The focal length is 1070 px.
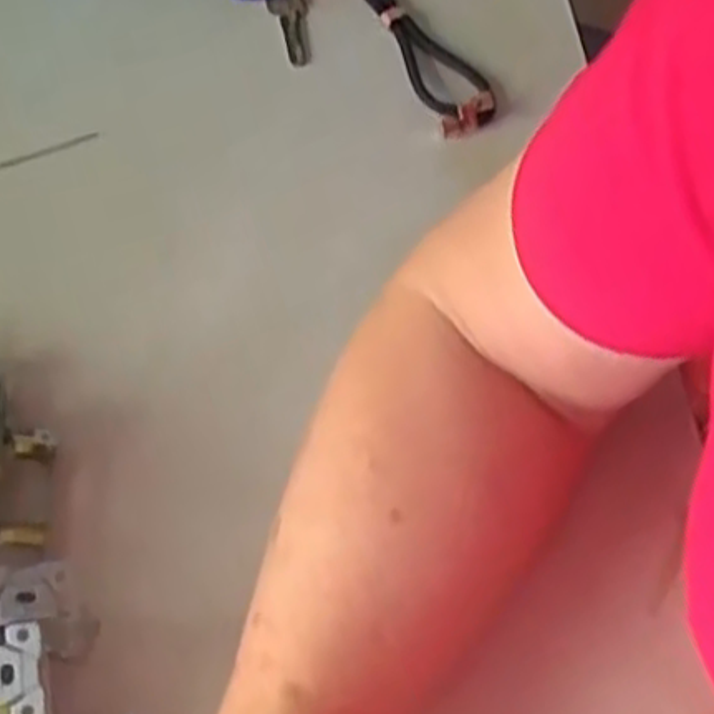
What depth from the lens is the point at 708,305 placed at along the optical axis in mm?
329

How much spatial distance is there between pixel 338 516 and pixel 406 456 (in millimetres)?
32

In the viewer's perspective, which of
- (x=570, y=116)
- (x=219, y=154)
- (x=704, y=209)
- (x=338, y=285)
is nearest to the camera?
(x=704, y=209)

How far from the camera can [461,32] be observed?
570mm

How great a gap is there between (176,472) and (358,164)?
182 millimetres

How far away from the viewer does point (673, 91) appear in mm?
292

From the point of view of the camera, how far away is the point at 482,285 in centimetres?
38.9

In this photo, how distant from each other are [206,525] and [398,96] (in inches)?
9.61

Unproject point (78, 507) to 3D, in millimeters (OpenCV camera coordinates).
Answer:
(-114, 62, 439)

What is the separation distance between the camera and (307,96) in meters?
0.555

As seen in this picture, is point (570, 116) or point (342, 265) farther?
point (342, 265)

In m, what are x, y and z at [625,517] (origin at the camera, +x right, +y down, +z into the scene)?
(0.108, 0.065, 0.426)

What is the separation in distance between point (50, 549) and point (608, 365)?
23.1 cm

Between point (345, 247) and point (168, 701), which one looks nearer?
point (168, 701)

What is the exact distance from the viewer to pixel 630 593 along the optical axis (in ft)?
1.368

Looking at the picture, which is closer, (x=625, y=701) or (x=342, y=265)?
(x=625, y=701)

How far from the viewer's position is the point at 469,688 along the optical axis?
388 millimetres

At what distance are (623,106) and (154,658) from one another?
0.269m

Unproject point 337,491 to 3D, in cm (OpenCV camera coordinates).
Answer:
(-0.7, 4.7, 37.7)

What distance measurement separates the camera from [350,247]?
0.520 metres

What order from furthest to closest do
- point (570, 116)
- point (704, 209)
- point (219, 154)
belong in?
point (219, 154) > point (570, 116) > point (704, 209)

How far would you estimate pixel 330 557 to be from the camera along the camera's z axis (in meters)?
0.368

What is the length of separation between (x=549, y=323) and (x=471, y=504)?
0.072 metres
